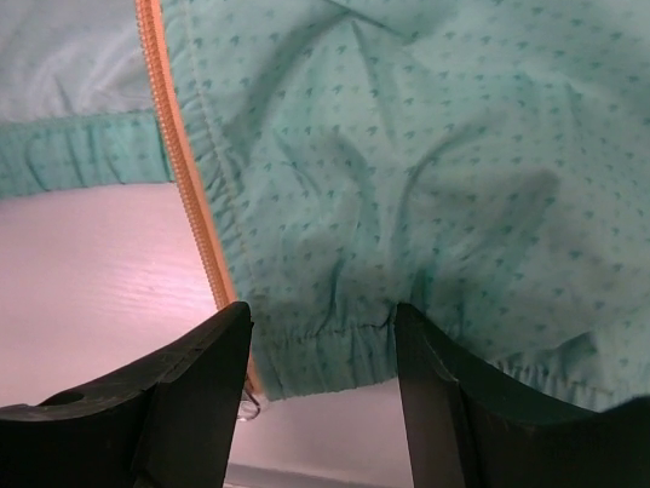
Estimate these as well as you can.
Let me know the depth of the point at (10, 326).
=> About 17.0 centimeters.
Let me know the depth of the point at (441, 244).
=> About 13.3 centimeters.
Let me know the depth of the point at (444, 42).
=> About 12.3 centimeters.
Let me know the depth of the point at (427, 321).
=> About 12.4 centimeters.
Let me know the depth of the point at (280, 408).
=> About 16.3 centimeters.
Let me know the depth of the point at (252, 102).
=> About 13.0 centimeters.
